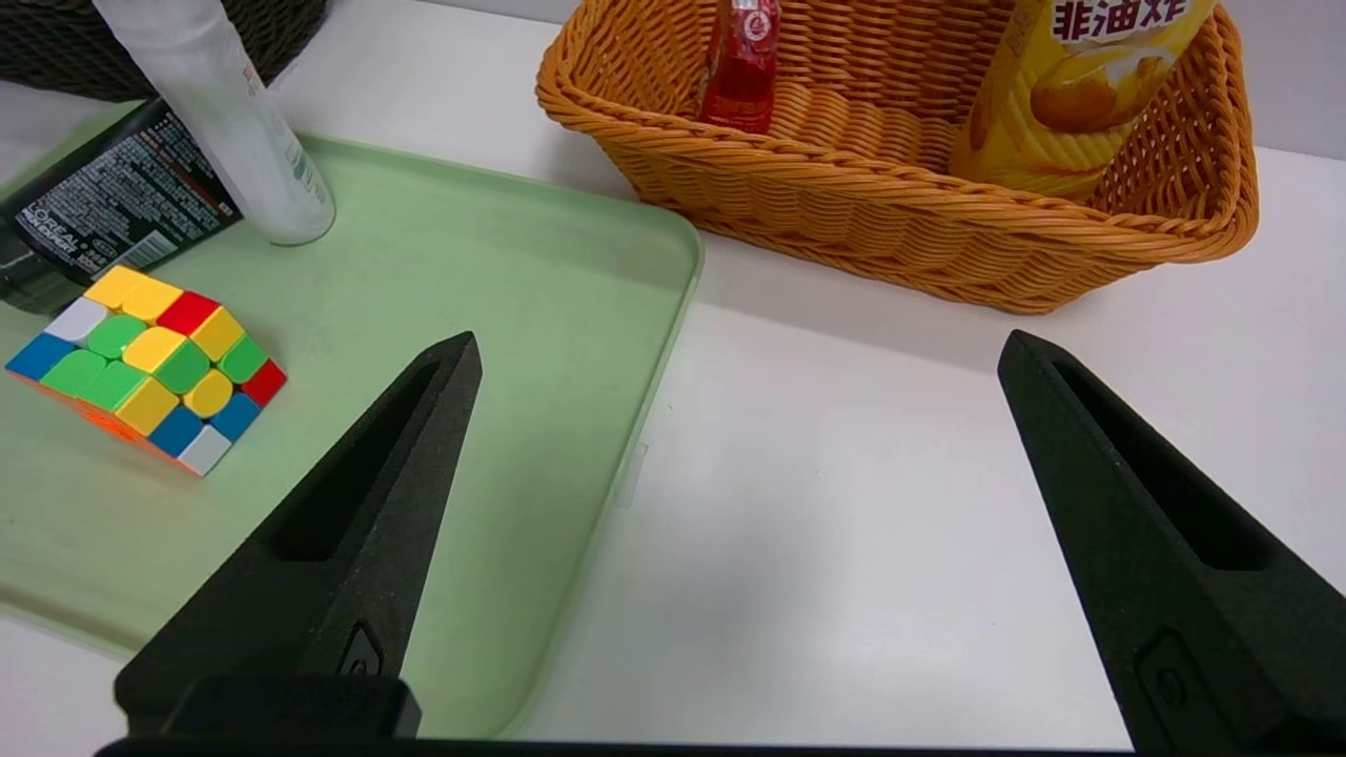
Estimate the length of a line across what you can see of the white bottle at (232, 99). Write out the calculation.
Real span ~ 3.8 cm
Opposite edges: (189, 130), (260, 80)
Span in pixels = sqrt((260 - 189)**2 + (130 - 80)**2) = 87 px
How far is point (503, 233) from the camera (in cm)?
37.1
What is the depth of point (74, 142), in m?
0.418
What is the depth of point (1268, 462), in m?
0.304
